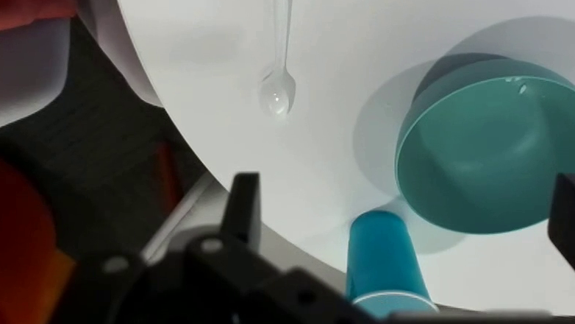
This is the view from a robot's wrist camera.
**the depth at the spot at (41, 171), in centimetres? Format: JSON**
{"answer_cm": 148.2}

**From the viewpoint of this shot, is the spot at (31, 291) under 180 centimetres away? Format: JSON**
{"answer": true}

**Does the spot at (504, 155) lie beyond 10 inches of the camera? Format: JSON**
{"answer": true}

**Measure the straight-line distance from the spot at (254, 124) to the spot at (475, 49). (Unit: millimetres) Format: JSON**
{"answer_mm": 210}

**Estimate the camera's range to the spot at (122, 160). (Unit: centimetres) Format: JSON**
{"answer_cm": 144.8}

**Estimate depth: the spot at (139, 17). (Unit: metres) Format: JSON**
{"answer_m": 0.443}

